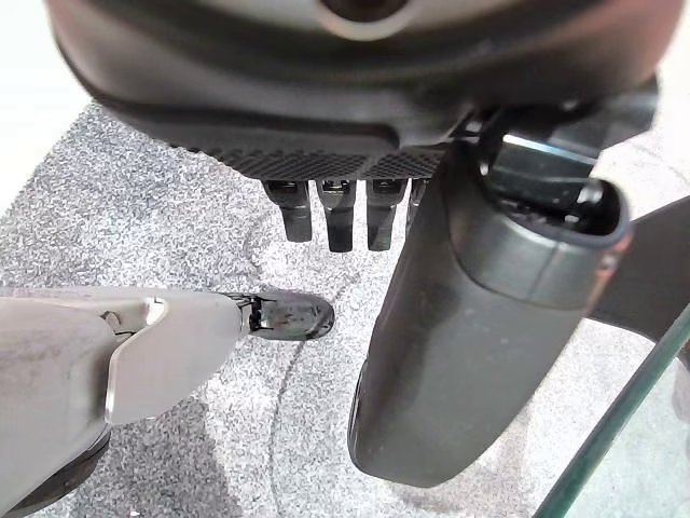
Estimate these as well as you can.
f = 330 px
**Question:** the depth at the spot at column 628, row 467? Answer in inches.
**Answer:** The spot at column 628, row 467 has a depth from the camera of 21.0 inches.

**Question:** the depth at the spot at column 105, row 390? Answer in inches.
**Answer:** The spot at column 105, row 390 has a depth from the camera of 5.3 inches.

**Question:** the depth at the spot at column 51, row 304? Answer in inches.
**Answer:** The spot at column 51, row 304 has a depth from the camera of 5.1 inches.

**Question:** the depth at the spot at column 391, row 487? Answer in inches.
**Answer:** The spot at column 391, row 487 has a depth from the camera of 18.7 inches.

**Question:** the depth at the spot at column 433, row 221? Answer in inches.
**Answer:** The spot at column 433, row 221 has a depth from the camera of 2.2 inches.

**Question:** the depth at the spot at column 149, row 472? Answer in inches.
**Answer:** The spot at column 149, row 472 has a depth from the camera of 16.9 inches.

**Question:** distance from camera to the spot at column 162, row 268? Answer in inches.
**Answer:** In camera coordinates, the spot at column 162, row 268 has a depth of 17.9 inches.

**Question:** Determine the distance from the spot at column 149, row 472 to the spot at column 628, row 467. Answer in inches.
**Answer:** From the spot at column 149, row 472 to the spot at column 628, row 467 it is 29.1 inches.

